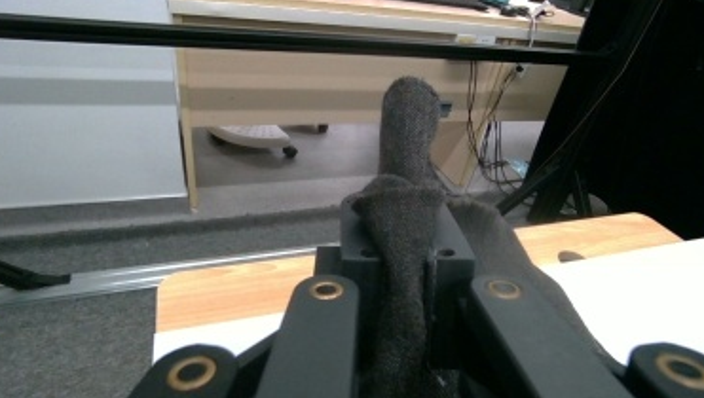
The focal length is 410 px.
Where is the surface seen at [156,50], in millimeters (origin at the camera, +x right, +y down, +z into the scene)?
(-541, -412, 1126)

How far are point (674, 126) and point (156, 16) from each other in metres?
1.603

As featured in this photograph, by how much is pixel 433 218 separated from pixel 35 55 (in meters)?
1.313

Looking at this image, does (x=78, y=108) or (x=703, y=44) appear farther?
(x=703, y=44)

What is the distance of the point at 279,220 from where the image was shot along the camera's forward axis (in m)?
1.508

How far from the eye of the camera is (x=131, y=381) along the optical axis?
3.108ft

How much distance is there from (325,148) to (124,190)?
37.05 inches

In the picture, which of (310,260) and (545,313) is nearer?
(545,313)

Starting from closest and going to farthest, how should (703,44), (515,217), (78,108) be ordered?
(78,108)
(703,44)
(515,217)

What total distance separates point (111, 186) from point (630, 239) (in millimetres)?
1395

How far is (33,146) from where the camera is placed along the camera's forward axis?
1.162m

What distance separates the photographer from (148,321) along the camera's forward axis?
108.8 centimetres

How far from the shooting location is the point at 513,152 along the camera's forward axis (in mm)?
2008

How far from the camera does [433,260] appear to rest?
0.272 feet

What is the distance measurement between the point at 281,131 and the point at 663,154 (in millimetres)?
1449

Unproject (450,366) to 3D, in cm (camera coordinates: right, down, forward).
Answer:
(1.9, 3.3, 8.1)

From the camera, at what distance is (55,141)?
1.175 m

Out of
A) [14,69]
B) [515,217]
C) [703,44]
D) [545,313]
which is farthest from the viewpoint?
[515,217]

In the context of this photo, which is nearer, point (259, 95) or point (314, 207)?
point (259, 95)

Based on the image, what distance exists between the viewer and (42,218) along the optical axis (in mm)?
1301

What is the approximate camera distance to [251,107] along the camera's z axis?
1369mm

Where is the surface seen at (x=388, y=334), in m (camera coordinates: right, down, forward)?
(0.007, 0.027, 0.082)

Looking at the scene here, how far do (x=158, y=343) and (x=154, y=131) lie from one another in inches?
41.39
